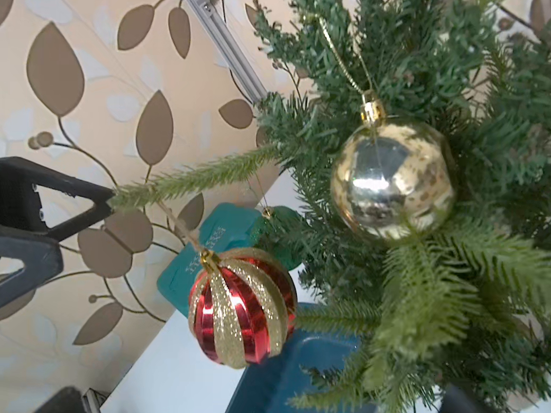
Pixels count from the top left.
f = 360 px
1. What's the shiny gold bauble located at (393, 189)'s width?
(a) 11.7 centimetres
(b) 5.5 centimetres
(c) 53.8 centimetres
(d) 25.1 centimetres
(b) 5.5 centimetres
